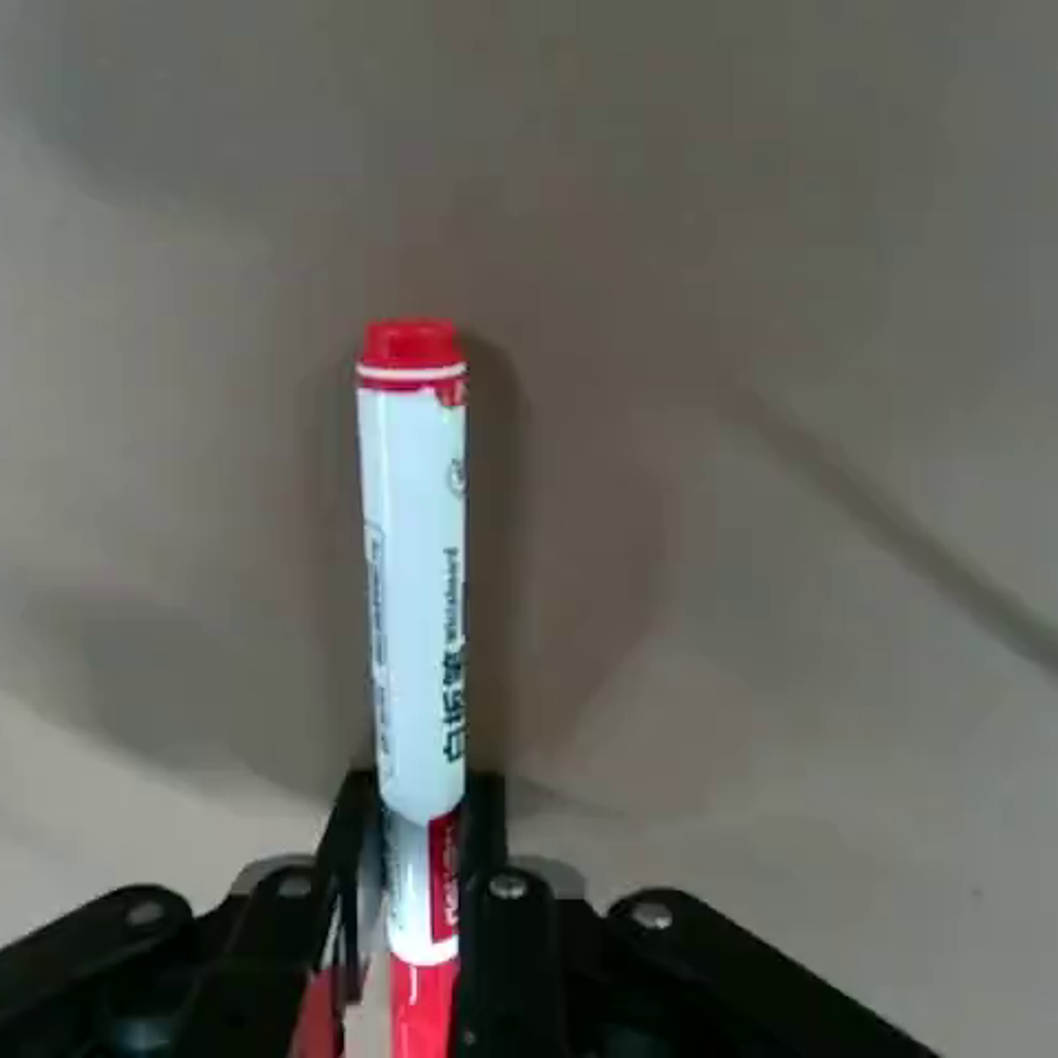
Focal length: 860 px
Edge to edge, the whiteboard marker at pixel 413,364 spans 1.3 cm.
